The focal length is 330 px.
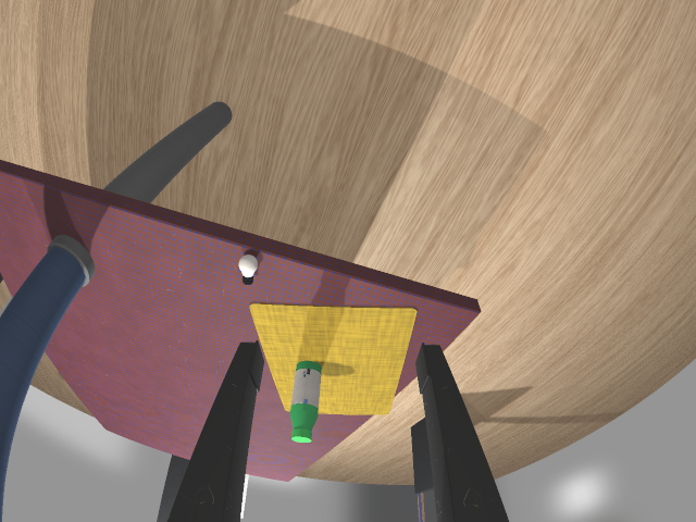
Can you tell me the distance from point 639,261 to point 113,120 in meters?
2.48

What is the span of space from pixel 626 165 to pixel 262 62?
1386 mm

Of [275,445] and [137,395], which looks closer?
[137,395]

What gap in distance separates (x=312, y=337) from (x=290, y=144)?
72.1cm

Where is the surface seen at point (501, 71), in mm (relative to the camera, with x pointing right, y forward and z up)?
(463, 800, 571)

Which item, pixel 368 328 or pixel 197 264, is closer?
pixel 197 264

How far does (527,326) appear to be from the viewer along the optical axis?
158.7 cm

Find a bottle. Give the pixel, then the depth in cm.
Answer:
(305, 400), 46.4 cm

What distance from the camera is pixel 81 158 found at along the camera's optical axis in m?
0.98

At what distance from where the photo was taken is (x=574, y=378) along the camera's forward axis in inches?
81.02

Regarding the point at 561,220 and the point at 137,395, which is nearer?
the point at 137,395

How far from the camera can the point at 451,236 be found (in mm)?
1215

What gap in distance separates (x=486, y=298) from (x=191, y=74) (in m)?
1.49

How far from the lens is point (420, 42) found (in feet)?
2.53

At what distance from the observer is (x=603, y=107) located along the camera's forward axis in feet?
2.67

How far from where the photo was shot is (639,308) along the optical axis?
1.51 m

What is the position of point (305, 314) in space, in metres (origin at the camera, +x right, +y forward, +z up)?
(-0.059, 0.441, -0.073)

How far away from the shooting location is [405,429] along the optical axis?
253.4 centimetres

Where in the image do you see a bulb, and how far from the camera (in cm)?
[248,268], 36.1 cm
